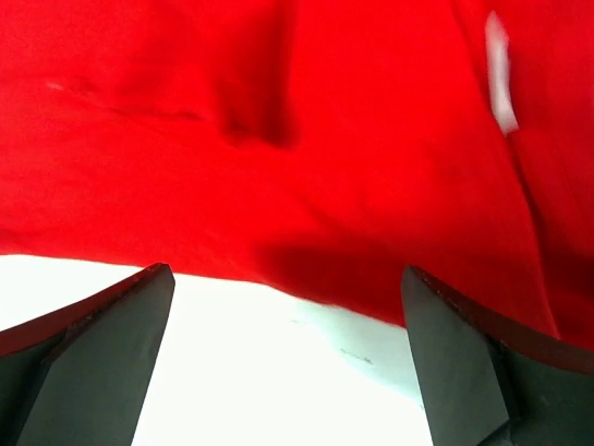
Comparing point <216, 158> with point <566, 346>, the object at greater depth is point <216, 158>.
Relative to the camera, point <256, 337> sits at a depth of 0.238 m.
The depth gap between point <75, 351> and the farther point <338, 110> is 0.088 m.
The z-distance from the camera to point <102, 330> is 0.099 m.
